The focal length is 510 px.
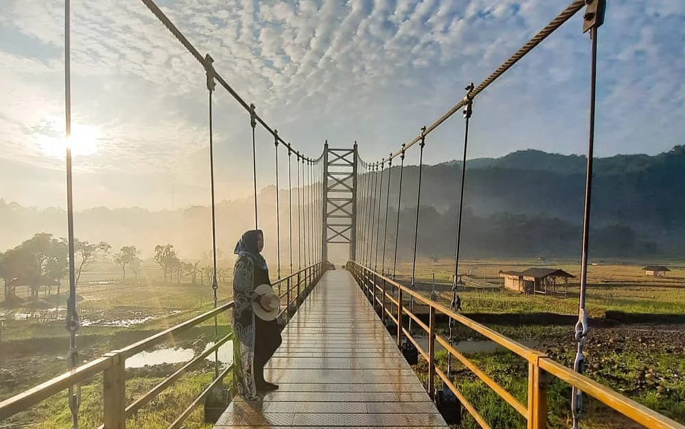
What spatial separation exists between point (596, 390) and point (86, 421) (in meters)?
13.5

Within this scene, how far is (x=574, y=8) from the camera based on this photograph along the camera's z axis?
2689mm

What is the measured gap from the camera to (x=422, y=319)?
1633 cm

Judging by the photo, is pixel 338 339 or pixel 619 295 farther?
pixel 619 295

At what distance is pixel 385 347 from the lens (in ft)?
19.0

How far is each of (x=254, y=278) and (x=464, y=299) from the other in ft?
88.4

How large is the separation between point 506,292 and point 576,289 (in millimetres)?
6539

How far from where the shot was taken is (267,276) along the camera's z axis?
377 centimetres

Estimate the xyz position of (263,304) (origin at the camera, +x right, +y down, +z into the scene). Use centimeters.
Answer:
(-57, 64, 364)

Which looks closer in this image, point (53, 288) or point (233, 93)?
point (233, 93)

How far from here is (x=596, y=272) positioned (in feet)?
199

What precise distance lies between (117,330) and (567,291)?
97.0 feet

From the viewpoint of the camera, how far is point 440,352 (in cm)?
1526

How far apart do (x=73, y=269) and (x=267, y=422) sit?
150 cm

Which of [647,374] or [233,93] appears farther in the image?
[647,374]

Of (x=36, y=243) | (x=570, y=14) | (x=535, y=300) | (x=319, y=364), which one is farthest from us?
(x=36, y=243)

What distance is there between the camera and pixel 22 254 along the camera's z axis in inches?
1980

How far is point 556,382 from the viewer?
12.3m

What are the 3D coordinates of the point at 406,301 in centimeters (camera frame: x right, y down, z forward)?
(265, 364, 2135)

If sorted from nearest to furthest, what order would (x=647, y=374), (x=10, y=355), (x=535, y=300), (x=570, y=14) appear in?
(x=570, y=14)
(x=647, y=374)
(x=10, y=355)
(x=535, y=300)

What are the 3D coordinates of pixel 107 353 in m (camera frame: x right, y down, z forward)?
(-0.88, 0.52, 1.91)

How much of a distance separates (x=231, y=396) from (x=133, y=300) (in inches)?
1868

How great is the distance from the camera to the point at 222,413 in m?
3.29
